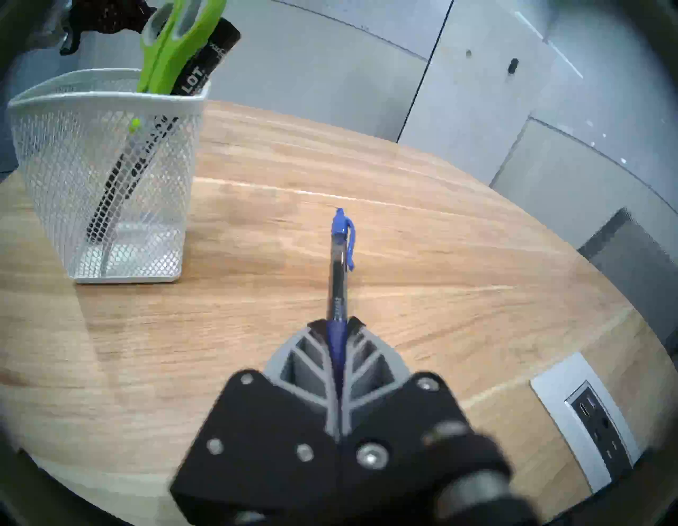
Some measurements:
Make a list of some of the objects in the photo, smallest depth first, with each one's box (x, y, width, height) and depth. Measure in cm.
1. green scissors: [137, 0, 89, 94], 11.9 cm
2. black marker: [87, 18, 154, 225], 13.4 cm

